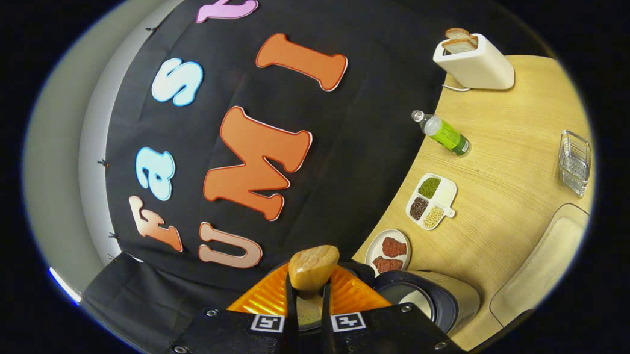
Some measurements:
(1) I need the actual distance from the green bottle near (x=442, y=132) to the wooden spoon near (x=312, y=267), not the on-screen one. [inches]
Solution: That's roughly 18.4in.
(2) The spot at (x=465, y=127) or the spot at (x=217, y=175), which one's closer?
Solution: The nearer one is the spot at (x=465, y=127).
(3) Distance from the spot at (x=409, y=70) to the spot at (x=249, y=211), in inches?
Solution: approx 34.3in
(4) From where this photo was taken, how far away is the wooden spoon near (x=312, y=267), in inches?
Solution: Roughly 3.9in from the viewpoint.
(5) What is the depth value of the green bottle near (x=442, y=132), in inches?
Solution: 15.3in.
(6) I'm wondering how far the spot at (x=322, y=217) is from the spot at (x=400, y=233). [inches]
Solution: approx 12.1in
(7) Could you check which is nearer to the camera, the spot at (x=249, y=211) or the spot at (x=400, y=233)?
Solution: The closer one is the spot at (x=400, y=233).
